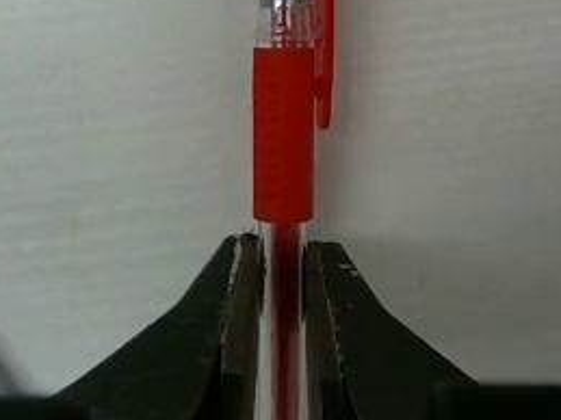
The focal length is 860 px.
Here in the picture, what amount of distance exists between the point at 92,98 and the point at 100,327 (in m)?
0.044

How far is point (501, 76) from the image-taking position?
15.7cm

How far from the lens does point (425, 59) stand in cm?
15.7

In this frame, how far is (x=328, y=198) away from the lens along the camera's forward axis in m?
0.161

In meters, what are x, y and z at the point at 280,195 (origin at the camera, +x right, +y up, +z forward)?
(0.000, 0.002, 0.139)

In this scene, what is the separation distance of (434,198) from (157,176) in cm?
5.2

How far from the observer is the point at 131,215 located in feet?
0.530

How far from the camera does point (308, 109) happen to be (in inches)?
5.43

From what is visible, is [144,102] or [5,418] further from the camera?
[144,102]

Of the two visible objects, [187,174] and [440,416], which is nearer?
[440,416]

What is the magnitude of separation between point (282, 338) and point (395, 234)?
0.032 metres

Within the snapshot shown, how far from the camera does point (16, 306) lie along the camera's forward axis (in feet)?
0.540

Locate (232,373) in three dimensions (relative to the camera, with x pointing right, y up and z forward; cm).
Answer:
(-0.6, -1.9, 10.4)

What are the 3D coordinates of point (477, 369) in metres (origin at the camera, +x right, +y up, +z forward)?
(0.038, -0.030, 0.168)

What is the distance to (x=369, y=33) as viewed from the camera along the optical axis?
156 millimetres

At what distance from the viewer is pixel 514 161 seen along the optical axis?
160 millimetres

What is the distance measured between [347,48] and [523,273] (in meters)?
0.054

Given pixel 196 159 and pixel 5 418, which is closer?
pixel 5 418

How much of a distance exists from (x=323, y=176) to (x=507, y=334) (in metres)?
0.047

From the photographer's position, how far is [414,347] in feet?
0.314

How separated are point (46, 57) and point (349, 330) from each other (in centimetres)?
8.6
